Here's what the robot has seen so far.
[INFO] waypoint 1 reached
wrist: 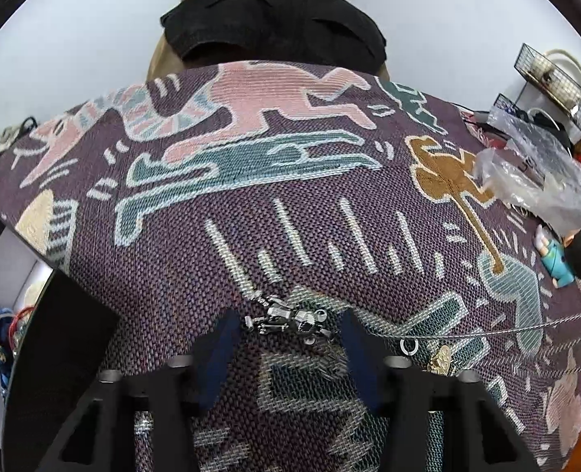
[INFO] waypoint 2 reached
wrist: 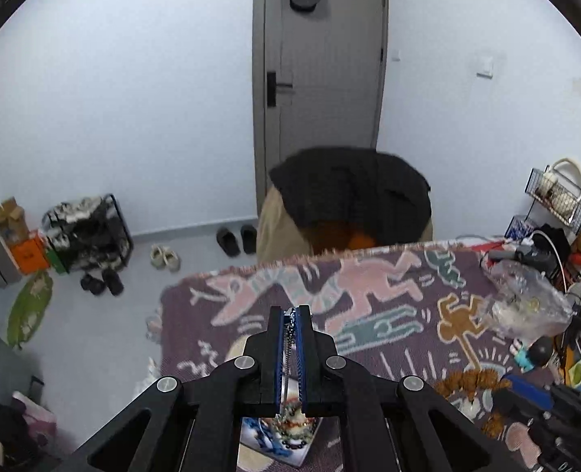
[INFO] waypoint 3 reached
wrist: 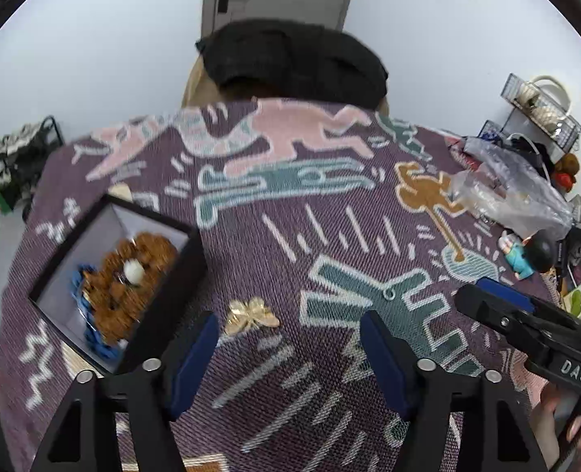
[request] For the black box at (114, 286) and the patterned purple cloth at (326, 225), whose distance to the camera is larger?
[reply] The patterned purple cloth.
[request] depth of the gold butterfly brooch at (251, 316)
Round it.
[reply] 19 centimeters.
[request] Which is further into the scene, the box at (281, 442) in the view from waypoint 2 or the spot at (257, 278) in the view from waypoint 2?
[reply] The spot at (257, 278) in the view from waypoint 2.
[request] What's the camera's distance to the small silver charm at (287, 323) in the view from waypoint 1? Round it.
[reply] 12 centimeters.
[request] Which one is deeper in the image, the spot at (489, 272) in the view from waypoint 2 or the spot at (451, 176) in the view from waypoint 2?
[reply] The spot at (451, 176) in the view from waypoint 2.
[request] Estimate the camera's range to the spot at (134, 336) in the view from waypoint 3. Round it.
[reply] 11 centimeters.
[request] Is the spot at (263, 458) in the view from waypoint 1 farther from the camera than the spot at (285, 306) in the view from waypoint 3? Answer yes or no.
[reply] No.
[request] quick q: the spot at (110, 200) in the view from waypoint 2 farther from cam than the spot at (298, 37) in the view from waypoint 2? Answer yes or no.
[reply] Yes.
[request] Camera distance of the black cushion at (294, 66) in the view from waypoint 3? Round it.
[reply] 50 centimeters.
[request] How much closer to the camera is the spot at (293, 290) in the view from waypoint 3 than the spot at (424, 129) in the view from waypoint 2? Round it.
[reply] 99 centimeters.
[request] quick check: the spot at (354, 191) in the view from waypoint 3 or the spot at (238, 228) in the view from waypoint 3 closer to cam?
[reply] The spot at (238, 228) in the view from waypoint 3.
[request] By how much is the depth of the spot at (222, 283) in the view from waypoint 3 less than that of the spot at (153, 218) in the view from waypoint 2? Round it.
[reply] 145 centimeters.
